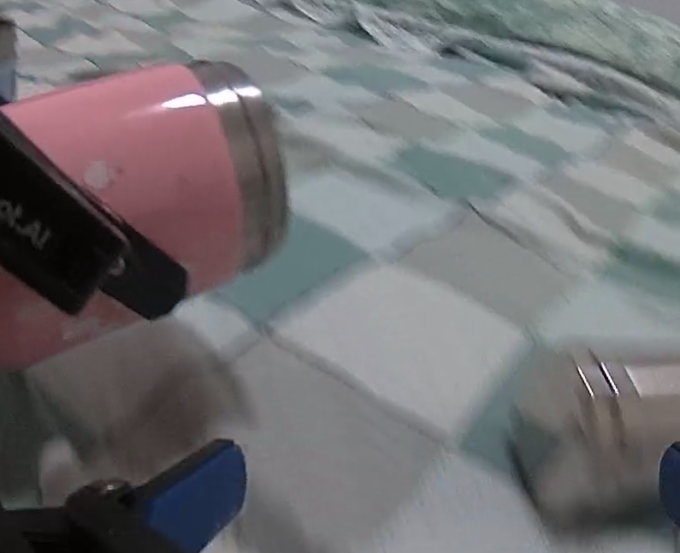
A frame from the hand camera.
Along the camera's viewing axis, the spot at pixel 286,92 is 25.0 inches out.
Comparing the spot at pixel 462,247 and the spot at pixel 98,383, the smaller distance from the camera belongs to the spot at pixel 98,383.
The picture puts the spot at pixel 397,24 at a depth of 39.8 inches.
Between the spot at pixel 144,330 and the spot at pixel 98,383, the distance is 1.5 inches.
